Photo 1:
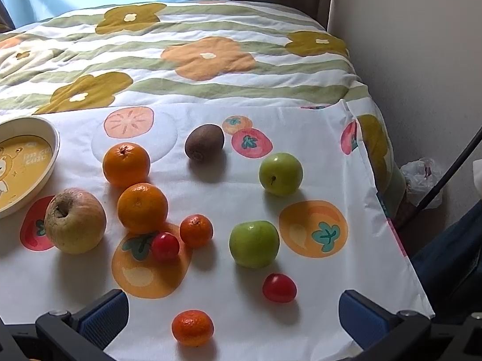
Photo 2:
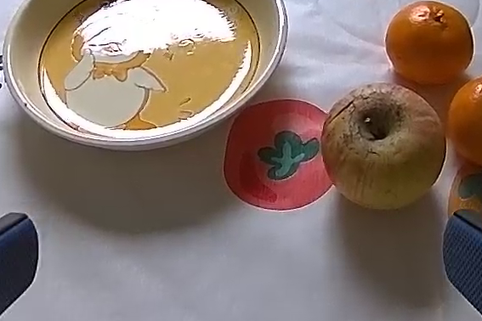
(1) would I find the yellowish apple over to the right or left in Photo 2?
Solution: right
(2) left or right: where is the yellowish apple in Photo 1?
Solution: left
